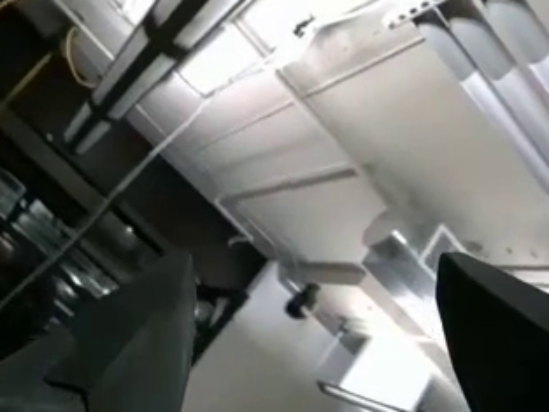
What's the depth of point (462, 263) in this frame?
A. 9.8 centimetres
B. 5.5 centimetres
A
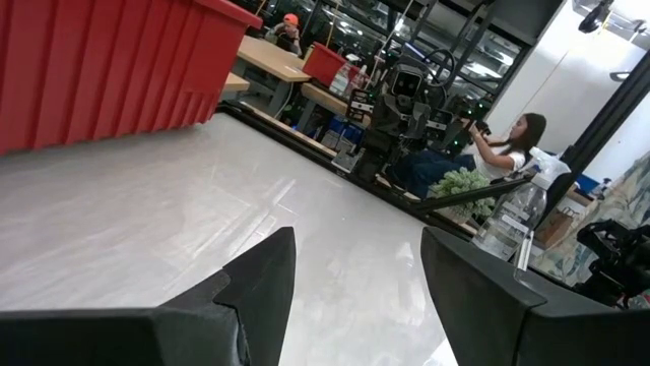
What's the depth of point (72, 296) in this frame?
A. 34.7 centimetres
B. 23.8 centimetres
B
